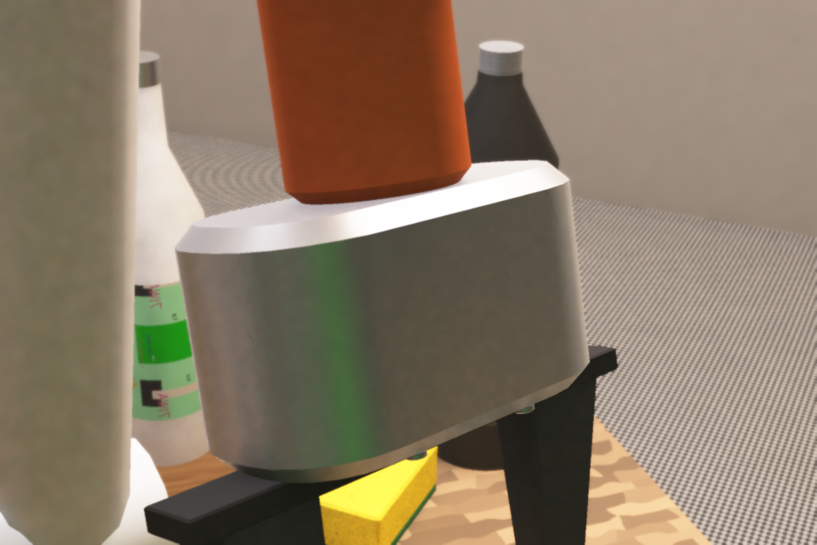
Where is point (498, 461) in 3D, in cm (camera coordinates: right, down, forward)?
(6.7, 14.1, 92.1)

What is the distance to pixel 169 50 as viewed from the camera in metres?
3.615

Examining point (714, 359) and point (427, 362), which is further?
point (714, 359)

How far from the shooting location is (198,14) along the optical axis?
11.571 ft

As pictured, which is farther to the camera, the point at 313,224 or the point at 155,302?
the point at 155,302

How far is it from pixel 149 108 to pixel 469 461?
1.135 feet

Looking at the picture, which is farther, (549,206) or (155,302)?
(155,302)

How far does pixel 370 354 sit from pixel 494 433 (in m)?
0.681

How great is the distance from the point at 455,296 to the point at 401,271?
1.6 centimetres

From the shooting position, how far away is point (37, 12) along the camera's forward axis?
1.294 feet

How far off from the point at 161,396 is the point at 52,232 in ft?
1.521

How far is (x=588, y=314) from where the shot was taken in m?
2.669

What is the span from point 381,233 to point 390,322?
1.7 cm

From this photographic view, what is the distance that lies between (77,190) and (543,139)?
1.503ft

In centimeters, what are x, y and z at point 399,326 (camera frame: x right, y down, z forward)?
(-0.2, 1.1, 24.3)

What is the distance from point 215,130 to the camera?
366.1cm

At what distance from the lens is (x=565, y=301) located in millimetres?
278

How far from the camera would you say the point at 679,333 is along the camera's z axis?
2597 mm

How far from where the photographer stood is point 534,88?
3212 millimetres

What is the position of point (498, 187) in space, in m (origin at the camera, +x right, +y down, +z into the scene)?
(0.019, -0.018, 0.265)

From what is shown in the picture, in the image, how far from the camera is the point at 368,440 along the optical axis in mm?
240

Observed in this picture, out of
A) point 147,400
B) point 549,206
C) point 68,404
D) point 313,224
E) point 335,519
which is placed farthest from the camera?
point 147,400

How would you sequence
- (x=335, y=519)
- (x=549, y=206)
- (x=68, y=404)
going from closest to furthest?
1. (x=549, y=206)
2. (x=68, y=404)
3. (x=335, y=519)
